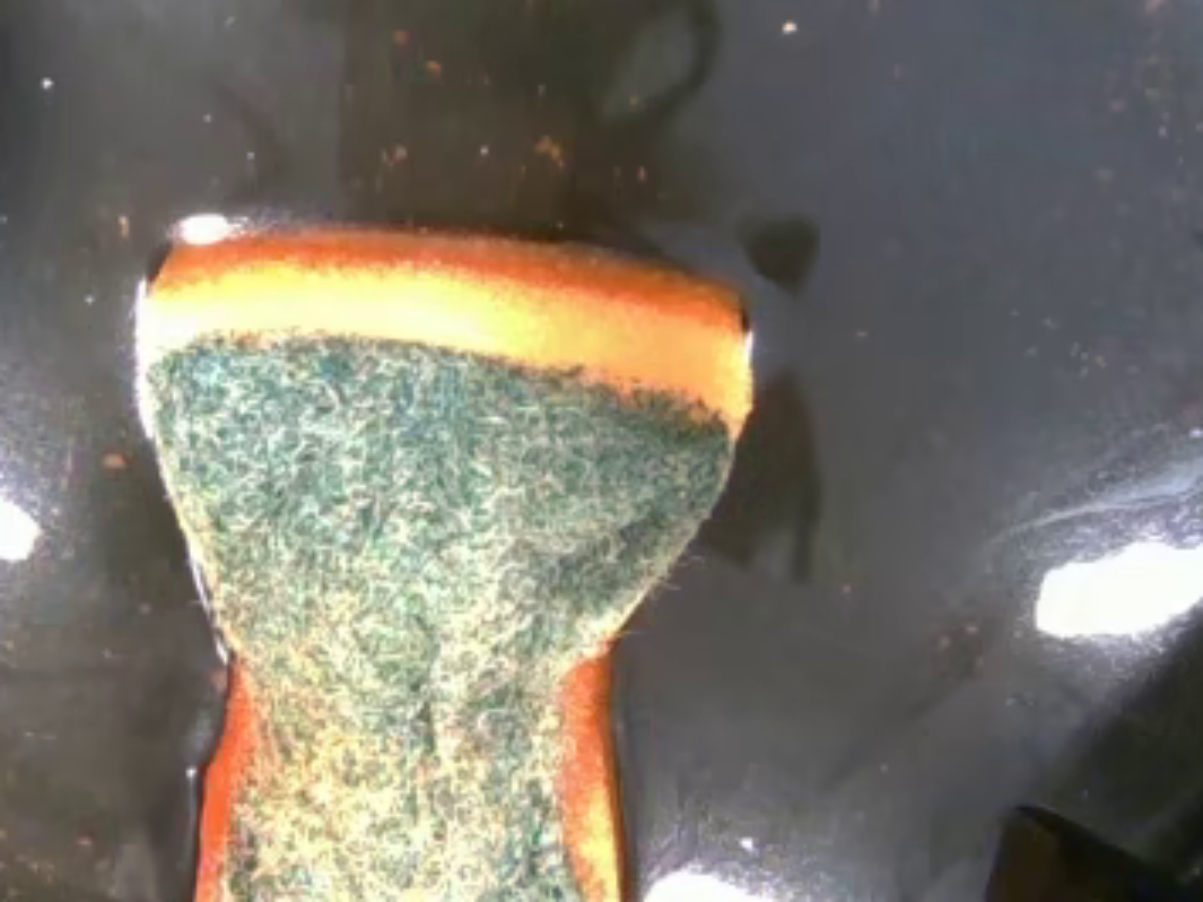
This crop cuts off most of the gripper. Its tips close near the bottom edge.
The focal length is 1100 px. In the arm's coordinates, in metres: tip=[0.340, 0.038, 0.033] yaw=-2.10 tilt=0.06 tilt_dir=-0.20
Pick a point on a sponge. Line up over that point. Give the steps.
Sponge: at (445, 408)
Spot straight below the gripper: (437, 766)
Offset right in the picture ≈ 0.000 m
Offset up in the picture ≈ 0.037 m
Picture right, in the arm's axes = (cos(yaw), sin(yaw)) = (cos(-2.10), sin(-2.10)) = (-0.505, -0.863)
Picture up, in the arm's axes = (-sin(yaw), cos(yaw)) = (0.863, -0.505)
Move = offset right · picture right + offset up · picture up = 0.000 · (-0.505, -0.863) + 0.037 · (0.863, -0.505) = (0.032, -0.019) m
New position = tip + move = (0.340, 0.038) + (0.032, -0.019) = (0.372, 0.019) m
Distance to move = √(0.032² + (-0.019)²) = 0.037 m
Lined up before the move (within 0.02 m)? 0.037 ≥ 0.02, so no
